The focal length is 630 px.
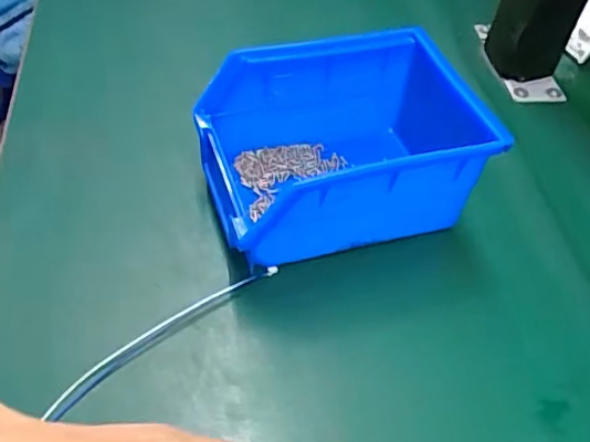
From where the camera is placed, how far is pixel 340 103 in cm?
38.4

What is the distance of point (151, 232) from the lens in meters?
0.96

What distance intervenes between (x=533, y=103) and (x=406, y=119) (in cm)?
11.8

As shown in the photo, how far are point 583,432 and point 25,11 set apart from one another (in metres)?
0.79

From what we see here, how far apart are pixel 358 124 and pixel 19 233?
75.7cm

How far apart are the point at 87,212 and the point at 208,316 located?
0.71 meters

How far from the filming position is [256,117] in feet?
1.23

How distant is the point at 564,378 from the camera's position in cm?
30.7

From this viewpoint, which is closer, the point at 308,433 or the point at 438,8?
the point at 308,433

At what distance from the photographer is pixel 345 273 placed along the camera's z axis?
1.121ft

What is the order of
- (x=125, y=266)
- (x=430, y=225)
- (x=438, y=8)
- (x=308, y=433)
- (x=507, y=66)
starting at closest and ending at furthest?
1. (x=308, y=433)
2. (x=430, y=225)
3. (x=507, y=66)
4. (x=438, y=8)
5. (x=125, y=266)

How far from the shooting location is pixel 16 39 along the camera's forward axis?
819 mm

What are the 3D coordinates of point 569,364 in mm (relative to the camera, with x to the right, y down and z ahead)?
(137, 72, 314)

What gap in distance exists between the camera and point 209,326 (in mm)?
313

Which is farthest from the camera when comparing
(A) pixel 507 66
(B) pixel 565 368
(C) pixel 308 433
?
(A) pixel 507 66

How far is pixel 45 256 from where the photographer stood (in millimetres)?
994

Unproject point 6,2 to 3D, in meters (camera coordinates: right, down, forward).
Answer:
(-0.367, -0.278, 0.799)

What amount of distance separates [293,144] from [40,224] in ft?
2.33

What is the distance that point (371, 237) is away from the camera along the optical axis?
0.34 metres

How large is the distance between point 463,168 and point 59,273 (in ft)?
2.71

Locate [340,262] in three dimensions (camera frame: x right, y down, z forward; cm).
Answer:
(2.5, 2.3, 34.6)

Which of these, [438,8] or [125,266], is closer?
[438,8]
